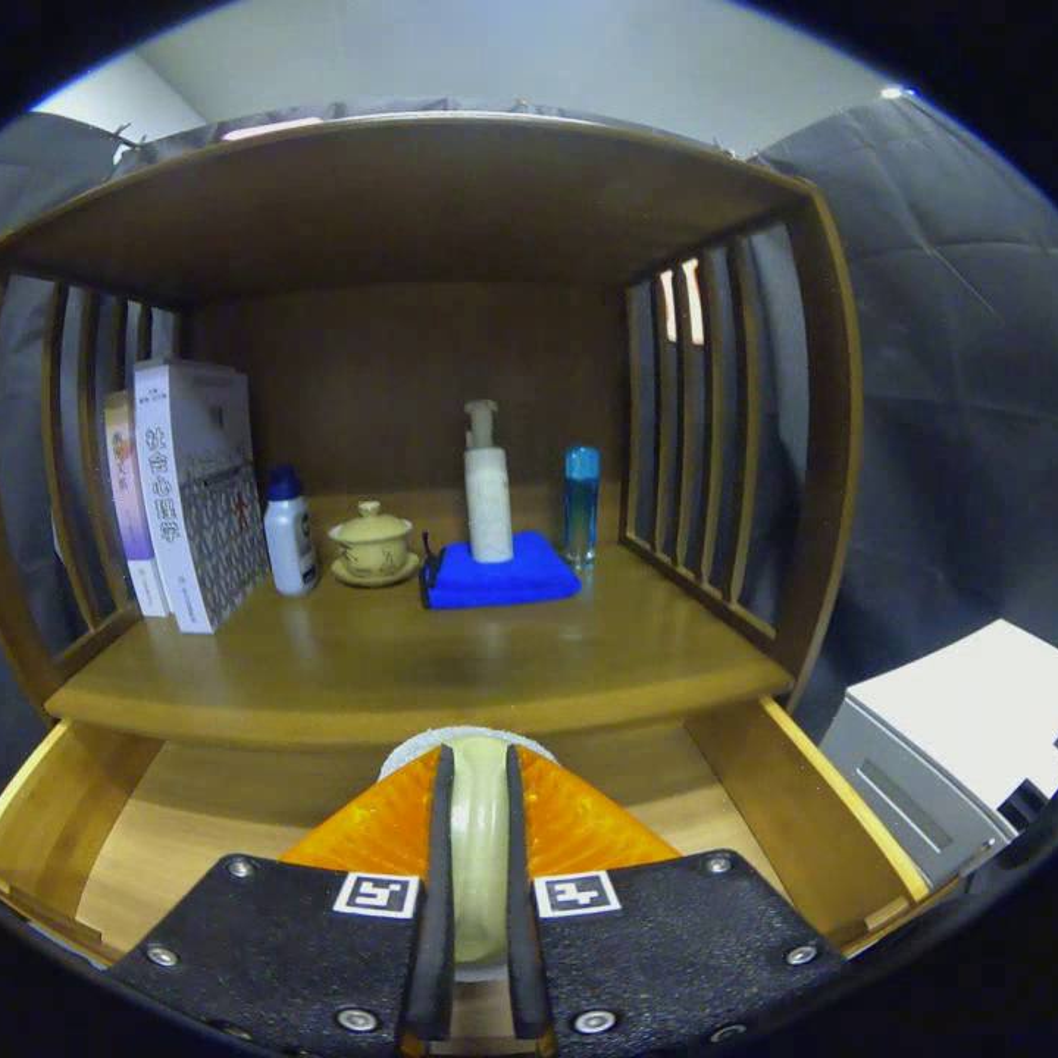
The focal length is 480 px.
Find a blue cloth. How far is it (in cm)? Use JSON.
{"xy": [501, 578], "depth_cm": 42.1}
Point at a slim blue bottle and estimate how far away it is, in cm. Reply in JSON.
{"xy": [579, 506], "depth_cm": 47.2}
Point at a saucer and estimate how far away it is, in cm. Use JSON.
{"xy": [375, 581], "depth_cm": 44.4}
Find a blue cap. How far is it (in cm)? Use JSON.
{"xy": [285, 481], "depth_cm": 40.8}
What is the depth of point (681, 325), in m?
0.369
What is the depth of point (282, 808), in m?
0.296
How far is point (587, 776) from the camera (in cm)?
33.6
